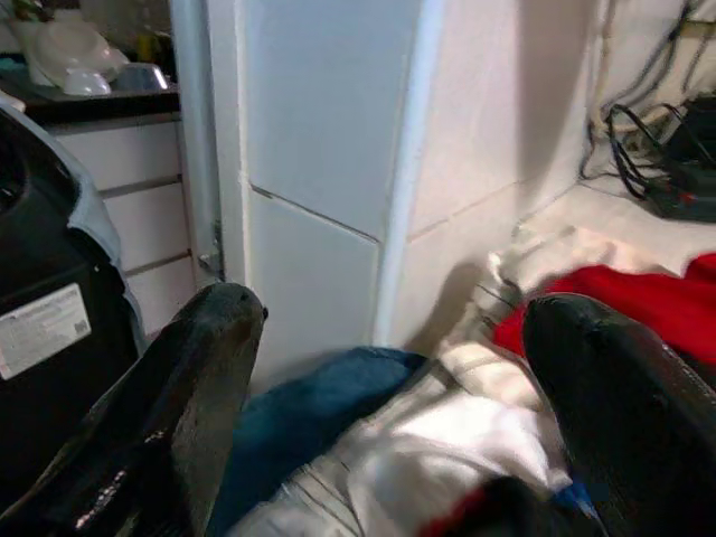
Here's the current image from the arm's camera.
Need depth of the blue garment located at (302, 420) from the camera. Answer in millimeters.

246 mm

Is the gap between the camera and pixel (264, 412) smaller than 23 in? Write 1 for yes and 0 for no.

1

